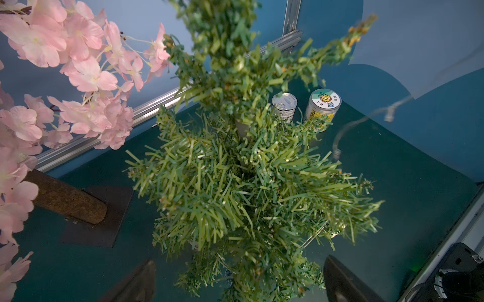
Input: Is the tree at (247, 196) less than 2 in away from the gripper tips or not? Return a boolean.
Output: True
